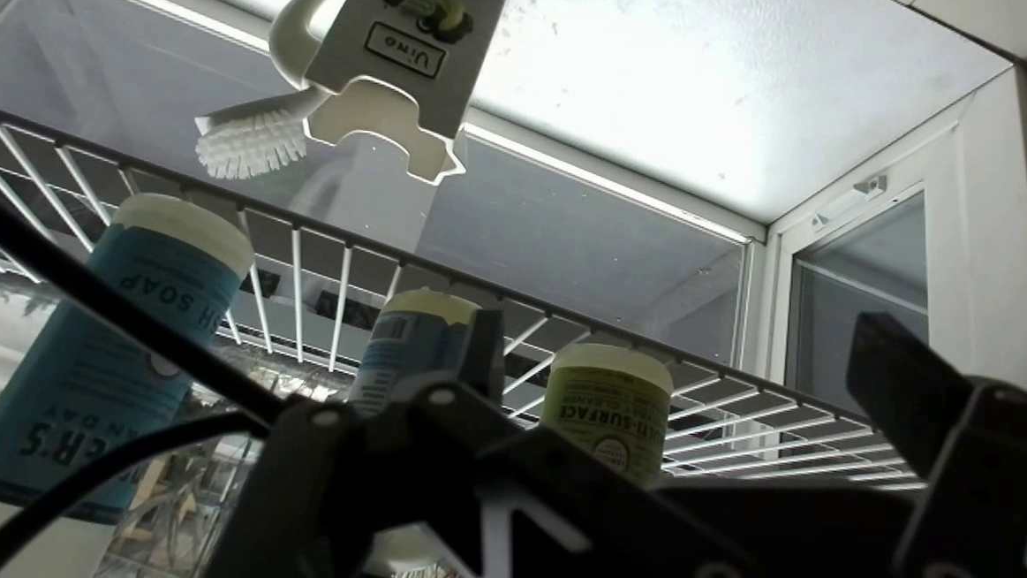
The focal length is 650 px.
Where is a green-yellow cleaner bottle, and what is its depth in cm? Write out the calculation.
Location: (608, 400)
Edge pixels: (544, 399), (666, 421)
Apparent size = √((666 − 544)² + (421 − 399)²) = 124 px
Real size ≈ 6.4 cm
Depth = focal length × real size / apparent size = 650 × 6.4 / 124 = 33.5 cm
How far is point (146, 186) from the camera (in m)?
0.300
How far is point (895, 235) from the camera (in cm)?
62.8
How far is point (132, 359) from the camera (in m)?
0.277
